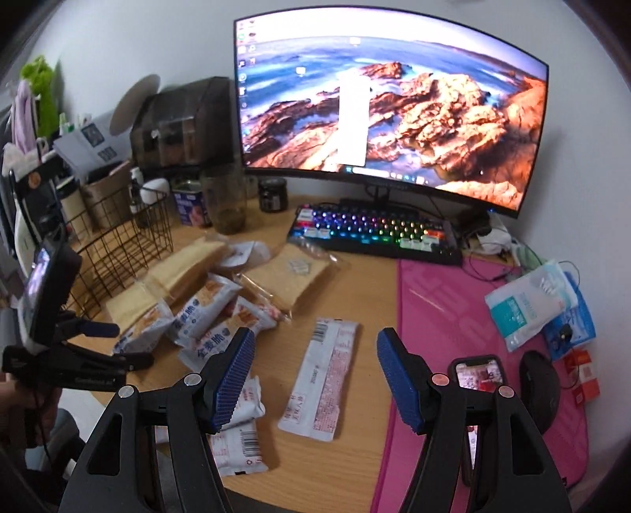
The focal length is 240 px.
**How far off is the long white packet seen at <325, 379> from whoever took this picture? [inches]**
8.9 in

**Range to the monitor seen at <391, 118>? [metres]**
0.316 m

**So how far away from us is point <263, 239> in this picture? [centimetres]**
43.8 cm

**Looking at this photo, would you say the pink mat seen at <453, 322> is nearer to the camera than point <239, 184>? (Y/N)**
Y

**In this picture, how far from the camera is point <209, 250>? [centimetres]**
32.0 cm

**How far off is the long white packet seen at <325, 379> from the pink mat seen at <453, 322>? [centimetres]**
19.0 cm

